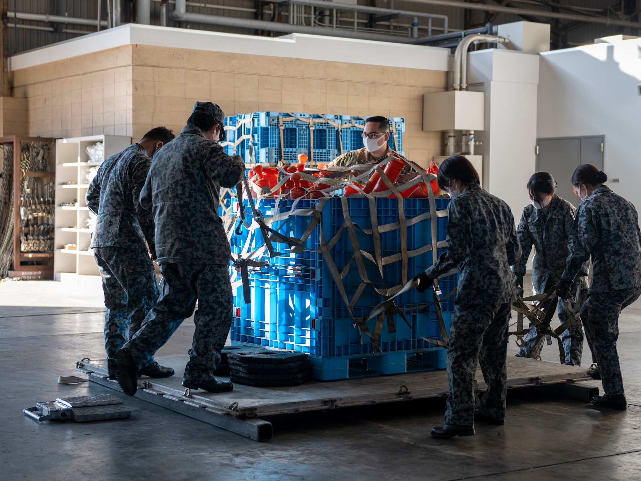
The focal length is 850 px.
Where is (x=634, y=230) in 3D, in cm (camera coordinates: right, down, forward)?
(216, -7, 585)

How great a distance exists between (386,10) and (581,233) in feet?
49.8

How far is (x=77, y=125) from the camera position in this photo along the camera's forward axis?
15466 mm

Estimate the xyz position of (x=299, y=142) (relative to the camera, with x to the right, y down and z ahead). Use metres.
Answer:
(-0.26, -1.20, 10.46)

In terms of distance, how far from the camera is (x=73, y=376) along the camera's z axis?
6.56 m

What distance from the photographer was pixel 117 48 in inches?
559

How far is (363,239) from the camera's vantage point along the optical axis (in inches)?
225

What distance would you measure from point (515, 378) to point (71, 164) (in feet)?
35.7

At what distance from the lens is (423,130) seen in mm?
17230

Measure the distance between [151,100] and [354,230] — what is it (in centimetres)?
926

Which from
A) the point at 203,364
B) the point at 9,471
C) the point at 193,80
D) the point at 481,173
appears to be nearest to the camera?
the point at 9,471

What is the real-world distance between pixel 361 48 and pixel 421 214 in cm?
1076

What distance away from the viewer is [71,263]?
15609 millimetres

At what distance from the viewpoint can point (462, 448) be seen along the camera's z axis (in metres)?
4.80

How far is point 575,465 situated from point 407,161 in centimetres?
252

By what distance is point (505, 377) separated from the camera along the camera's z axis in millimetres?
5247

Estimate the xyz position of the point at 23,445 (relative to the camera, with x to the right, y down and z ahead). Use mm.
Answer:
(-1668, 1152, 4798)

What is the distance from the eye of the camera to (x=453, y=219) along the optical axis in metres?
4.87

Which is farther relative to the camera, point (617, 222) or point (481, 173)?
point (481, 173)

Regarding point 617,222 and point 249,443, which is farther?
point 617,222

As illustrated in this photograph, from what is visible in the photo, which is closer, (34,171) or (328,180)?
(328,180)

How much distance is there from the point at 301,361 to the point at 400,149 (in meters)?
5.48

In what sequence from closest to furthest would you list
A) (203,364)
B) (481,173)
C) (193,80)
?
(203,364) → (193,80) → (481,173)
